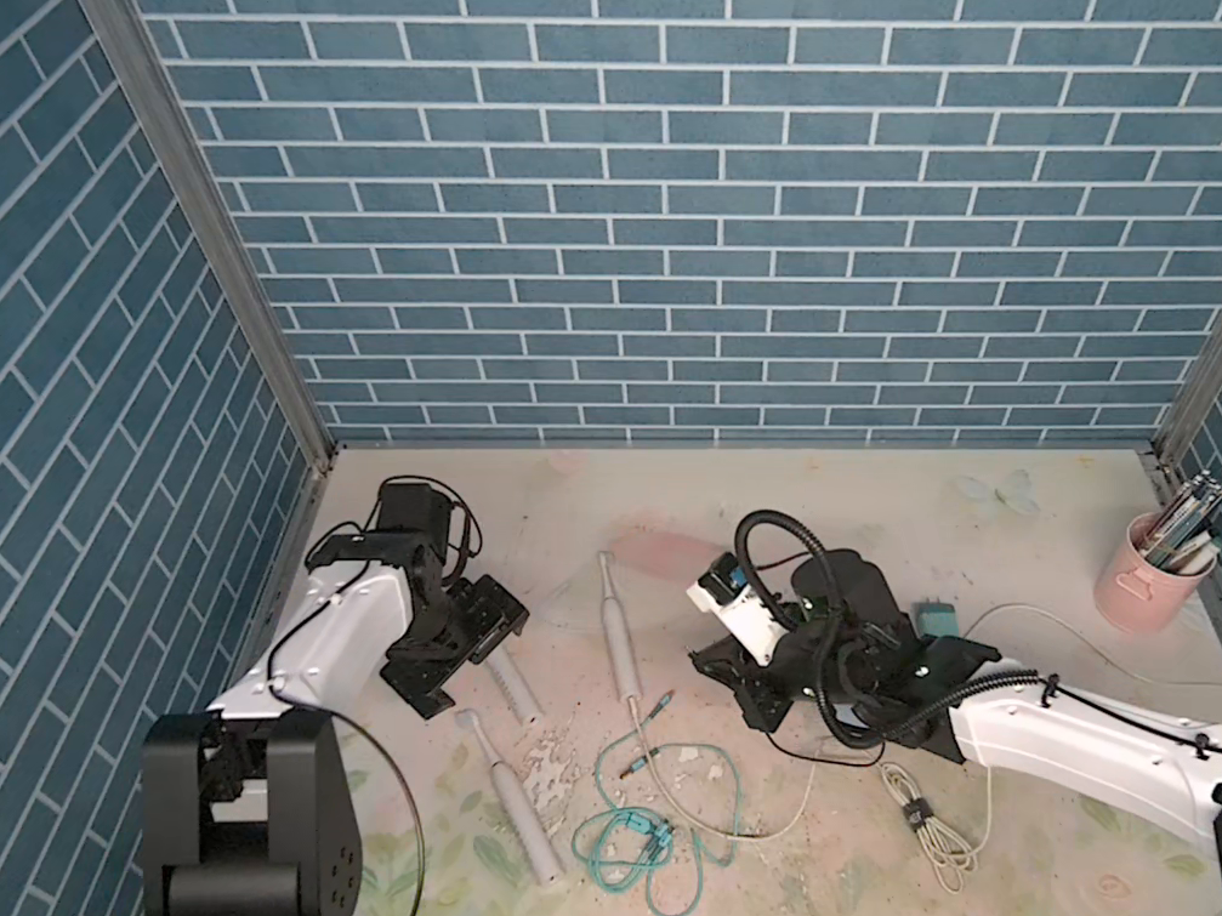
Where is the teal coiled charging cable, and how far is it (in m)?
(614, 842), 0.888 m
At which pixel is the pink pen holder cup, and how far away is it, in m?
(1131, 595), 1.002 m
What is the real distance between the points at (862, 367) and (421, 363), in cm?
57.7
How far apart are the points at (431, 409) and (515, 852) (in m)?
0.631
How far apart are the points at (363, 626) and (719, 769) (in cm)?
46.8
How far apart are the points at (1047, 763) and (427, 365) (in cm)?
91.7
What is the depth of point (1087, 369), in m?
1.181
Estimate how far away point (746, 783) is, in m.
0.925
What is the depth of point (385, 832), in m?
0.891
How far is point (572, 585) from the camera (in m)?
1.088
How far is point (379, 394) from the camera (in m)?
1.209
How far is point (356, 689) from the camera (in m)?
0.572
